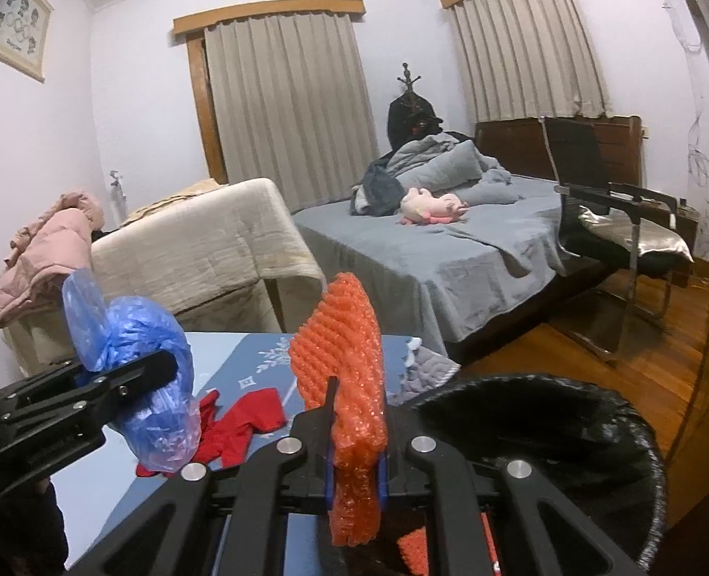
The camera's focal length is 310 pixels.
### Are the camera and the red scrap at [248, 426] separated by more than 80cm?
no

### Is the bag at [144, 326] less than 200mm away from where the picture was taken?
yes

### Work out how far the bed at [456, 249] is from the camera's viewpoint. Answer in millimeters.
Its depth is about 1000mm.

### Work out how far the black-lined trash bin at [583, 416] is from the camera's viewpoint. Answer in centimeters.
That's 26.2cm.

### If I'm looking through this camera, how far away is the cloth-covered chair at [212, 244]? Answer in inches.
30.0in from the camera.

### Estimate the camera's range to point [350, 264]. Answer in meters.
1.376m.

